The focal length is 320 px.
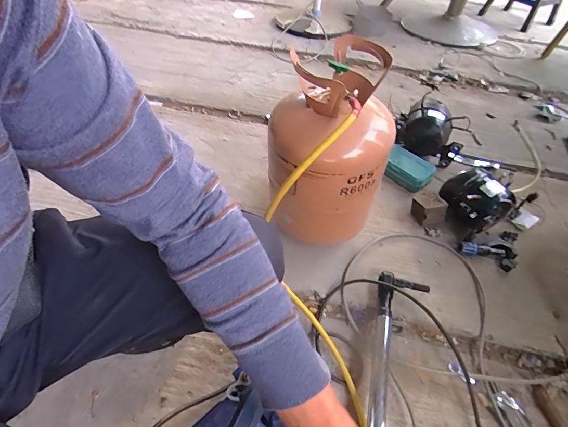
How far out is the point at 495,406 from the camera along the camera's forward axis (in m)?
0.598

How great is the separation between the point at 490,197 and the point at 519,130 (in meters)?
0.578

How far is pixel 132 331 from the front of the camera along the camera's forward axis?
14.83 inches

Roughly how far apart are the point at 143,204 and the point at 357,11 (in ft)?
6.177

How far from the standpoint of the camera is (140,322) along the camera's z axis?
14.70 inches

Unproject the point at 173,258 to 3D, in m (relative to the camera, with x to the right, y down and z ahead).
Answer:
(-0.108, 0.043, 0.317)

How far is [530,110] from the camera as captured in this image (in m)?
1.260

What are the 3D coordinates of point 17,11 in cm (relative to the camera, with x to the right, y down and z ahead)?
(-13.6, -10.3, 16.6)

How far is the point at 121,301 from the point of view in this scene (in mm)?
369

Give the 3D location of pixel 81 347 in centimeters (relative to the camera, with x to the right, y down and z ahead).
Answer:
(-24.1, 15.9, 38.6)

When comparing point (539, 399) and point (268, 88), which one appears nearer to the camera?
point (539, 399)

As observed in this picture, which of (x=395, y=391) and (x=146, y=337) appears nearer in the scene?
(x=146, y=337)

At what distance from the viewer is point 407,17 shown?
193.2cm

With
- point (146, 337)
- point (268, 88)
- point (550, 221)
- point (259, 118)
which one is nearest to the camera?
point (146, 337)

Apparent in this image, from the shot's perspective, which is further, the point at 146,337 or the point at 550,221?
the point at 550,221

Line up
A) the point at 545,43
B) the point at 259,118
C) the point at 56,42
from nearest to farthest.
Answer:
the point at 56,42
the point at 259,118
the point at 545,43

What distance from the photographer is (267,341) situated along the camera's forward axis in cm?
29.8

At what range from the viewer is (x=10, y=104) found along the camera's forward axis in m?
0.178

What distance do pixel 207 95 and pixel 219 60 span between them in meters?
0.317

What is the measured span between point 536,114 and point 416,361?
44.66 inches

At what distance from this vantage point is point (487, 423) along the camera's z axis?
58.2 cm

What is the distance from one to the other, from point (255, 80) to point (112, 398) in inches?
46.34

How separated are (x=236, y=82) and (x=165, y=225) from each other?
1.173 meters
